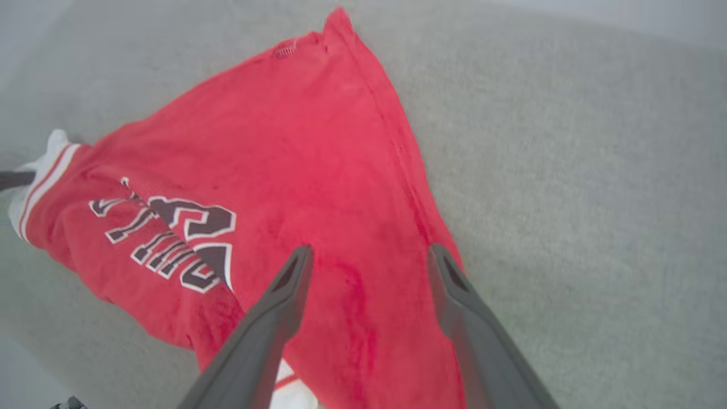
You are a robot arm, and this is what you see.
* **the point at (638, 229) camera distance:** 17 cm
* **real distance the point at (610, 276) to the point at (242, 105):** 29 cm
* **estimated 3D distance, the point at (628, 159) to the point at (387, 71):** 18 cm
